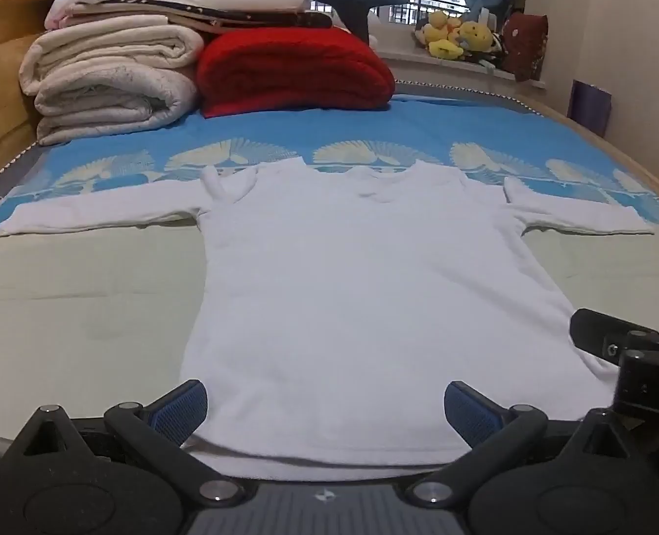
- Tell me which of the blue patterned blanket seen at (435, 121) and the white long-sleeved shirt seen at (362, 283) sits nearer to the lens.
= white long-sleeved shirt
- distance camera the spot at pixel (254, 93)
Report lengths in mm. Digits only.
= 969
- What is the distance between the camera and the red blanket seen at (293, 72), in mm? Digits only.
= 929
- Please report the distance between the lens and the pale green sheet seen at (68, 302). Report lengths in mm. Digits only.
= 369
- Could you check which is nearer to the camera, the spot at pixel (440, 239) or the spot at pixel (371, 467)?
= spot at pixel (371, 467)
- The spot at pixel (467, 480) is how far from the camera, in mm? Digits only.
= 60
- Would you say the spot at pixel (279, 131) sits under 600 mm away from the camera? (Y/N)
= N
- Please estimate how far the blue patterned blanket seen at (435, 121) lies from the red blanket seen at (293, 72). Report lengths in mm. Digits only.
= 437
